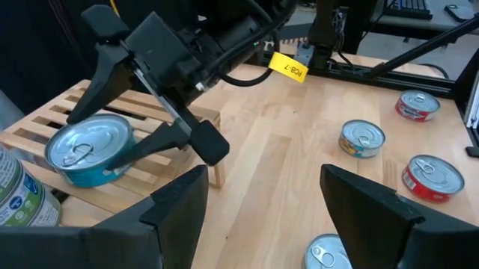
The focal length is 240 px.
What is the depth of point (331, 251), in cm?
33.8
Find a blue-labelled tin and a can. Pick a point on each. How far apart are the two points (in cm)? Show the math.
Blue-labelled tin: pixel (361, 137), depth ≈ 49.6 cm
Can: pixel (432, 178), depth ≈ 42.1 cm
Gap in the image plane ≈ 11.4 cm
Depth gap = 49.6 − 42.1 = 7.5 cm
Distance = √(gap in the image plane² + depth gap²) = √(11.4² + 7.5²) = 13.6 cm
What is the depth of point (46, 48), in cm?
109.9
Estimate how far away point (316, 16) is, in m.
0.611
